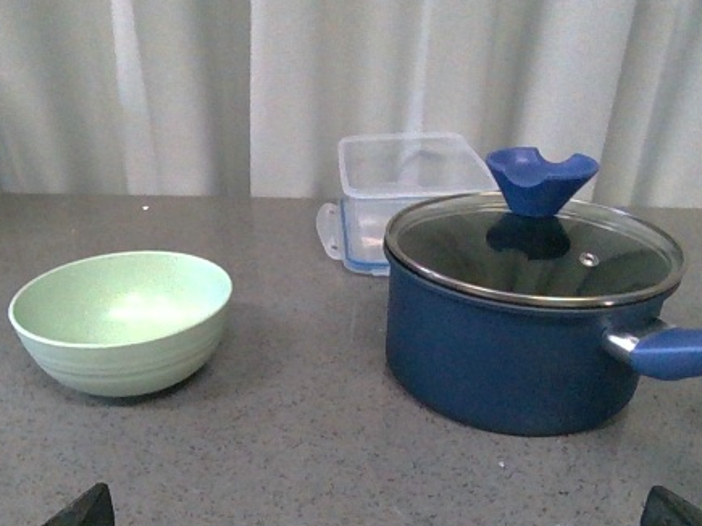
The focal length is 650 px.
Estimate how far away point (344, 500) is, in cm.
31.3
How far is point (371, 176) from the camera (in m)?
0.722
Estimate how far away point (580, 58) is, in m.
0.633
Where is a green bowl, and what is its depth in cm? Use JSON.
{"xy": [115, 325], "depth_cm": 44.3}
